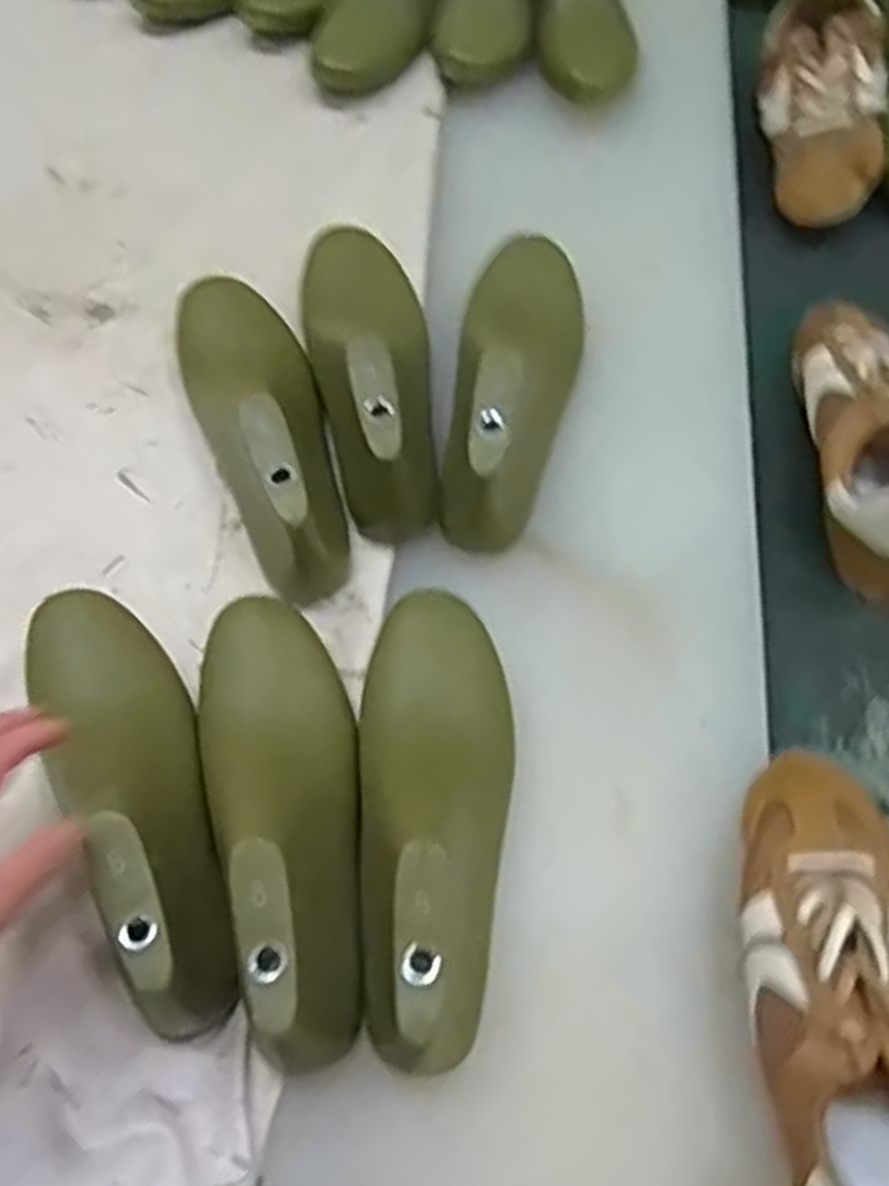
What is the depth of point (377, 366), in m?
0.600
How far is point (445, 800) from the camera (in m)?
0.456
